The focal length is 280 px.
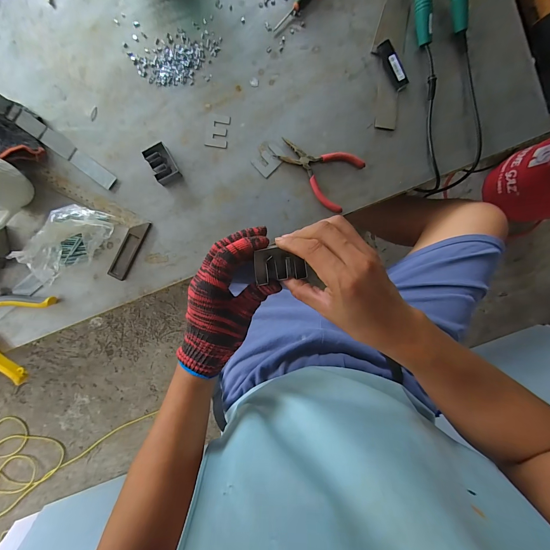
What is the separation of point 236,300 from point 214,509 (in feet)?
0.623

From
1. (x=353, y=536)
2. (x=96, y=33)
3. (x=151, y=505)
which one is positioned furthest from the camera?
(x=96, y=33)

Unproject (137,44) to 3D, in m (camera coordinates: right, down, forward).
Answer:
(-0.226, -0.380, 0.466)

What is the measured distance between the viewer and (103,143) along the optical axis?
47.9 centimetres

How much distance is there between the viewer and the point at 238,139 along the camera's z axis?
48.5cm

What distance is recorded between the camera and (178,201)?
0.488 metres

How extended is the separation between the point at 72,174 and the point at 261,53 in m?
0.378

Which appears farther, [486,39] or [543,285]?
[543,285]

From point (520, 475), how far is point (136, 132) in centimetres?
68.0

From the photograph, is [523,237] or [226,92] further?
[523,237]

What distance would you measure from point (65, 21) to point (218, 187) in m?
0.356

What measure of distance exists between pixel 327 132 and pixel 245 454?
49.6 centimetres

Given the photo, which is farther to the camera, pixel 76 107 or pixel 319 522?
pixel 76 107

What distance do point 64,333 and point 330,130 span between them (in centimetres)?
134.7

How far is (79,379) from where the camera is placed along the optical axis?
1.239 m

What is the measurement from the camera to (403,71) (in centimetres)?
48.0

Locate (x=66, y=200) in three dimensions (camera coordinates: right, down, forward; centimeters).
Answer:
(-34.8, -12.5, 47.2)

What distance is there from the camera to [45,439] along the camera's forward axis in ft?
4.133

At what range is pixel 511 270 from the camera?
1336 mm

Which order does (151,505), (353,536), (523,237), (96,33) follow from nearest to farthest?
(353,536), (151,505), (96,33), (523,237)

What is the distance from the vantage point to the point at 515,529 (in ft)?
0.663

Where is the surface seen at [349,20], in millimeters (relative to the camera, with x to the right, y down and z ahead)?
(128, -433, 481)

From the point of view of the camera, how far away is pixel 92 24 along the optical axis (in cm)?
46.2
